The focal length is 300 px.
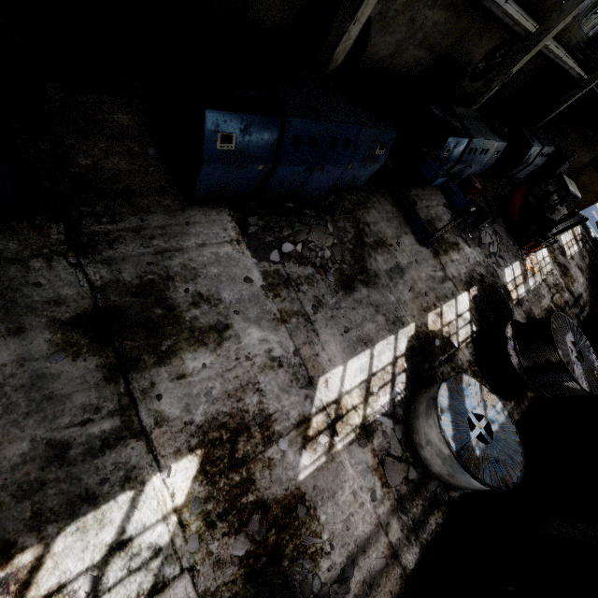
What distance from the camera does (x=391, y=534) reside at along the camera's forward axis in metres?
5.17

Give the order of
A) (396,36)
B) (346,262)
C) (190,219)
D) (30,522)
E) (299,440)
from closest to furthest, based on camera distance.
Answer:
(30,522), (299,440), (190,219), (346,262), (396,36)

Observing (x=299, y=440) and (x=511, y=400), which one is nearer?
(x=299, y=440)

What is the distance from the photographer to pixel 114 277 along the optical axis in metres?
4.61

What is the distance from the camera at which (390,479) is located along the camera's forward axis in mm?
5574

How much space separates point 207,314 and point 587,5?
24386 mm

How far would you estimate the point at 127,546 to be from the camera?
3537 millimetres

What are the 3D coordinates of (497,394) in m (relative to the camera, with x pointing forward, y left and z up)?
(8.16, -5.42, -2.62)

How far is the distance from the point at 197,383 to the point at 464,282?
8.80 m

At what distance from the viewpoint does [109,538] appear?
3.49m

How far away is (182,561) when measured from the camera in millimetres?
3725

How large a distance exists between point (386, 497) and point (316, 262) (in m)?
4.77

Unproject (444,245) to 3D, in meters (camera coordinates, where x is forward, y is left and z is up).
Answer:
(9.99, -4.86, 1.80)

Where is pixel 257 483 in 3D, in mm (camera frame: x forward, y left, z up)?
(4469, 621, -2758)

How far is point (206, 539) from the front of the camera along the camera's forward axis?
154 inches

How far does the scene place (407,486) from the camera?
5707mm

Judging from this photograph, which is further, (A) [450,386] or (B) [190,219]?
(A) [450,386]

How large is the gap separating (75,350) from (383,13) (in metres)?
13.7

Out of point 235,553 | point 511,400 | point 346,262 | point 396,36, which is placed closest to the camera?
point 235,553

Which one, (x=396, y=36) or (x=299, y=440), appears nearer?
(x=299, y=440)

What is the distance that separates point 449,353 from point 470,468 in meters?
3.27

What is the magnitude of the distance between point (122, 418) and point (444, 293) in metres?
8.43

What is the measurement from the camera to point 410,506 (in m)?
5.57
